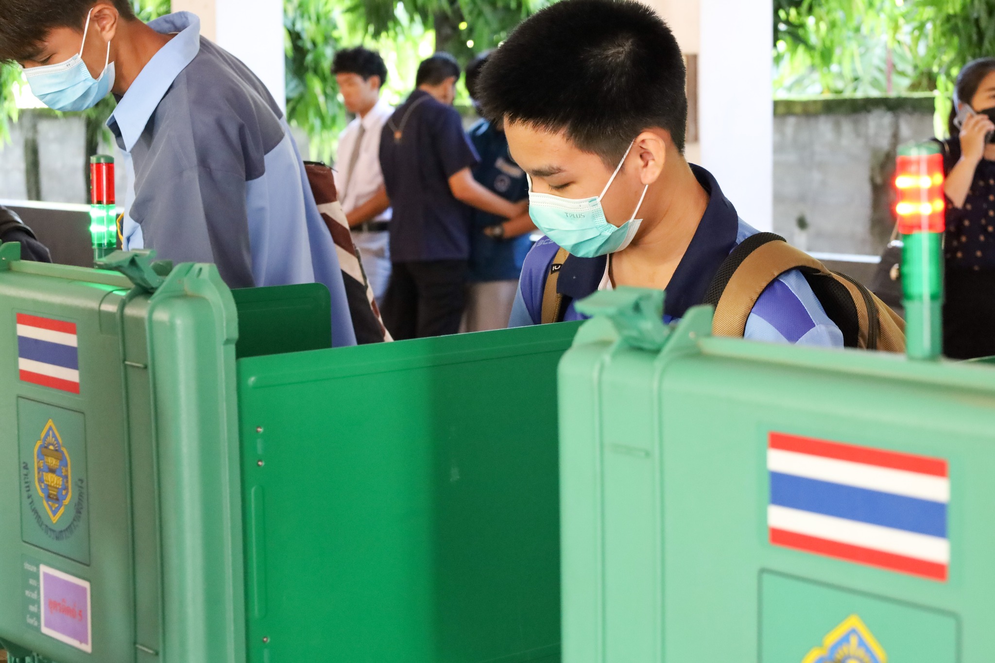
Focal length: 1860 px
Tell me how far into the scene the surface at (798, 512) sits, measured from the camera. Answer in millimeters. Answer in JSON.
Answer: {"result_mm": 1408}
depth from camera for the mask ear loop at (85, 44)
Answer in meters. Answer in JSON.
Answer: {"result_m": 2.341}
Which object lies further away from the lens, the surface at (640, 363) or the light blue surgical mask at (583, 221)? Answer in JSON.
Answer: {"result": "light blue surgical mask at (583, 221)"}
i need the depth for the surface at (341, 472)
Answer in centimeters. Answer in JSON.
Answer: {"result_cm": 176.0}
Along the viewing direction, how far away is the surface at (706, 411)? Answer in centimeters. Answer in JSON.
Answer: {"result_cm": 144.0}
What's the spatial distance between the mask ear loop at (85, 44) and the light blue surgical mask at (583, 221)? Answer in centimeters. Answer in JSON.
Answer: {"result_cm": 73.0}
